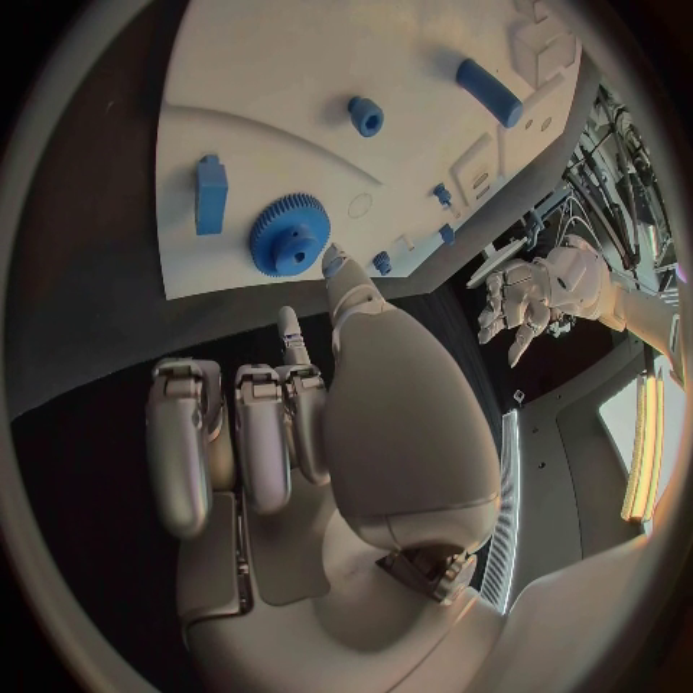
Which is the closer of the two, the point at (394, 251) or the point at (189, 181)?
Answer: Closer: the point at (189, 181)
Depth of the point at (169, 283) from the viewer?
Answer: 106 mm from the camera.
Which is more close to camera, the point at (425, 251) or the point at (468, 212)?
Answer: The closer one is the point at (468, 212).
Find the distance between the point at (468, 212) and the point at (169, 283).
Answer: Looks like 397 mm.
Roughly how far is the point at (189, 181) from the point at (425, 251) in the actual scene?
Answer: Looks like 352 mm.
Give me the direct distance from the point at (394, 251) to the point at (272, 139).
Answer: Around 223 mm, point to point.
